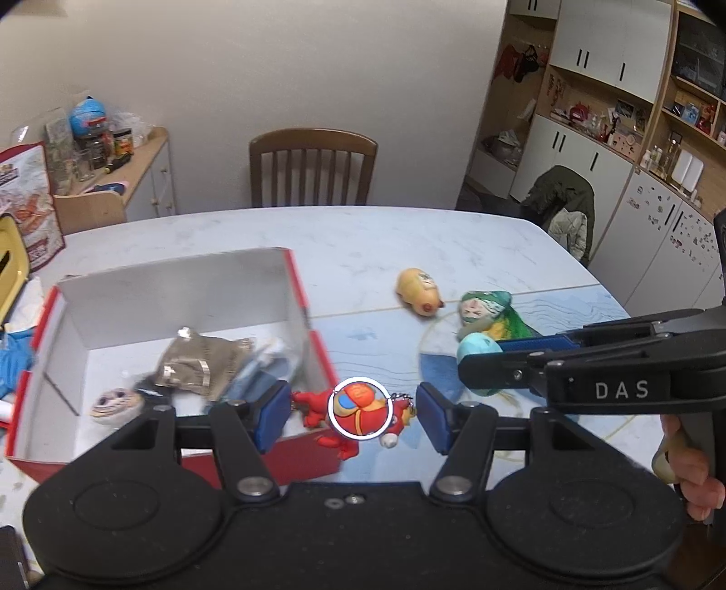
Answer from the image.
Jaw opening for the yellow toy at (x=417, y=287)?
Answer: approx. 4.6 cm
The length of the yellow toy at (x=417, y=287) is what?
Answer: approx. 7.3 cm
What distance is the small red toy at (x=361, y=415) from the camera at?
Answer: approx. 14.3 cm
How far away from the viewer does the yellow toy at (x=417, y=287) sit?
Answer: approx. 44.2 cm
